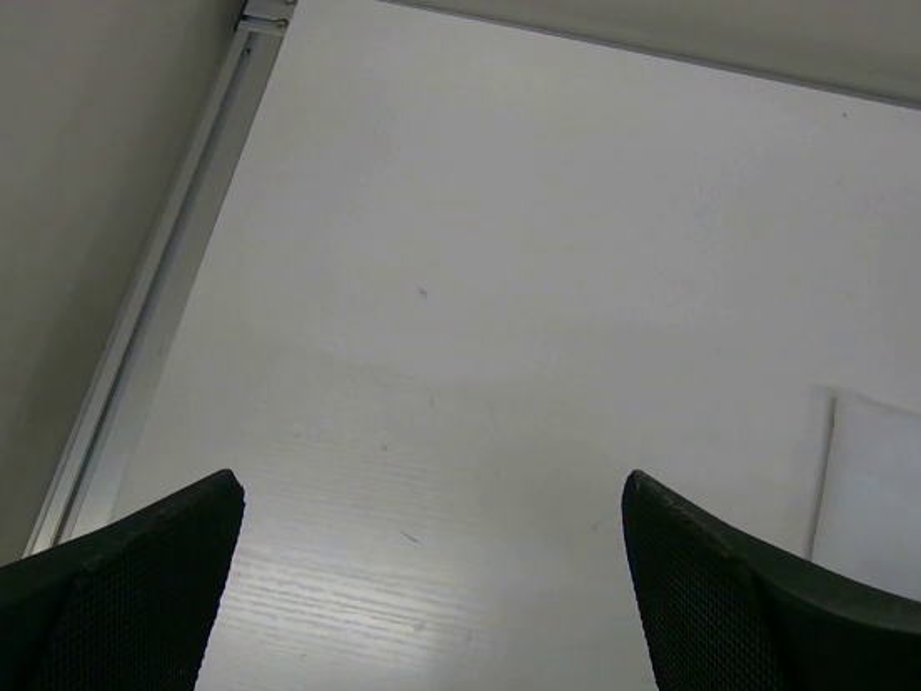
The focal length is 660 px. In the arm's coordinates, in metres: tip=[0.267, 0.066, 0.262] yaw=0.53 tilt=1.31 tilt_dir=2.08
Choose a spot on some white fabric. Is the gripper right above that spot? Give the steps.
White fabric: pixel (905, 501)
Spot straight below the gripper: (401, 614)
Offset right in the picture: about 0.333 m
Offset up in the picture: about 0.078 m
Picture right, in the arm's axes = (cos(yaw), sin(yaw)) = (cos(0.53), sin(0.53)) = (0.863, 0.506)
Picture up, in the arm's axes = (-sin(yaw), cos(yaw)) = (-0.506, 0.863)
Move = offset right * picture right + offset up * picture up = 0.333 * (0.863, 0.506) + 0.078 * (-0.506, 0.863) = (0.248, 0.236) m
Target = tip + move = (0.267, 0.066) + (0.248, 0.236) = (0.515, 0.302) m
Distance to move = sqrt(0.248^2 + 0.236^2) = 0.342 m
Lined up (within 0.02 m)? 0.342 >= 0.02, so no
